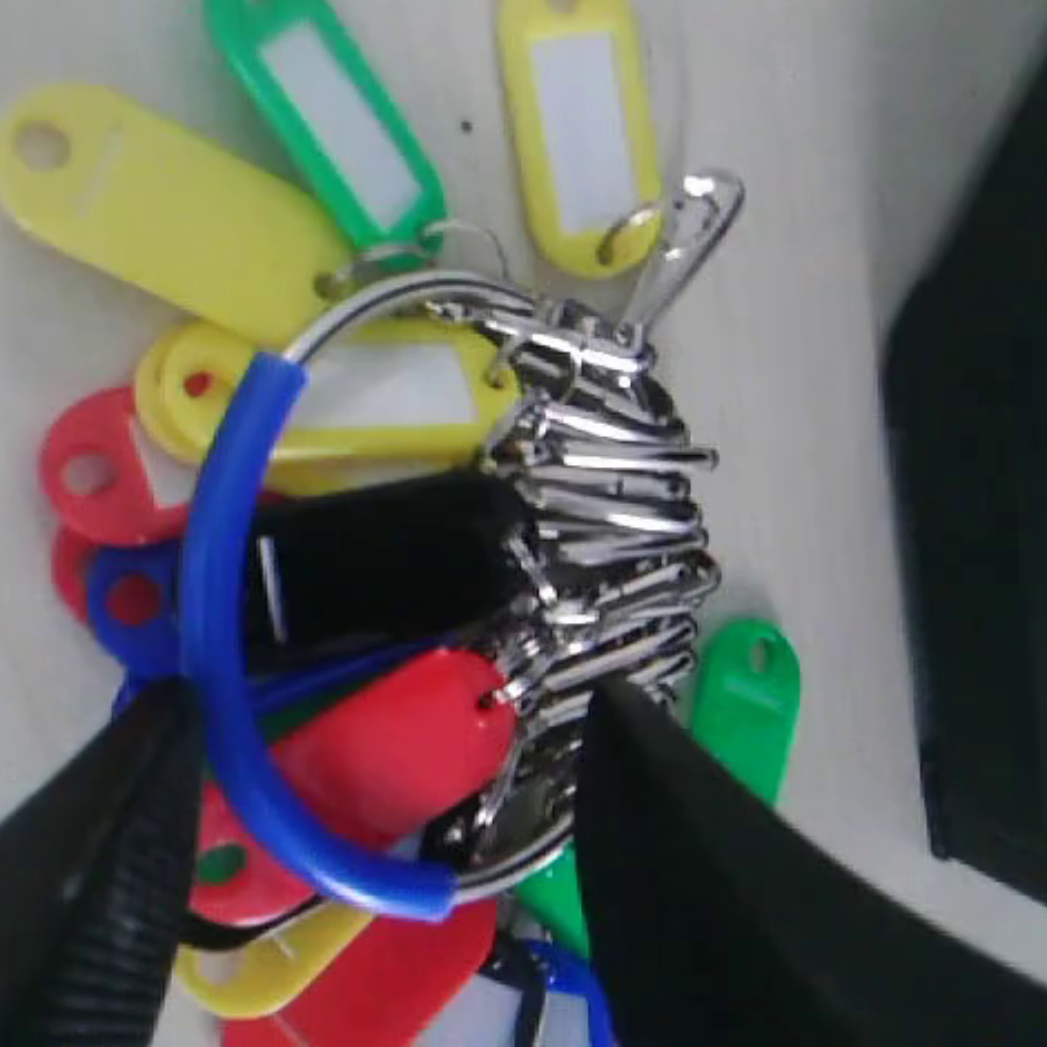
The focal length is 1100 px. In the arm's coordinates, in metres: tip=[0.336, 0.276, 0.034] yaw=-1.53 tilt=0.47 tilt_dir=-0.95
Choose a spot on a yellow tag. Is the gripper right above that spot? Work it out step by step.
Yellow tag: at (103, 179)
Where the gripper would land: (343, 711)
Offset right in the image ≈ -0.025 m
Offset up in the image ≈ 0.064 m
Image right, in the arm's axes = (cos(yaw), sin(yaw)) = (cos(-1.53), sin(-1.53)) = (0.041, -0.999)
Image up, in the arm's axes = (-sin(yaw), cos(yaw)) = (0.999, 0.041)
Move = offset right × image right + offset up × image up = -0.025 × (0.041, -0.999) + 0.064 × (0.999, 0.041) = (0.063, 0.028) m
Goal = tip + move = (0.336, 0.276) + (0.063, 0.028) = (0.399, 0.304) m
Length of the move = √(0.063² + 0.028²) = 0.069 m
Lined up (within 0.02 m)? 0.069 ≥ 0.02, so no
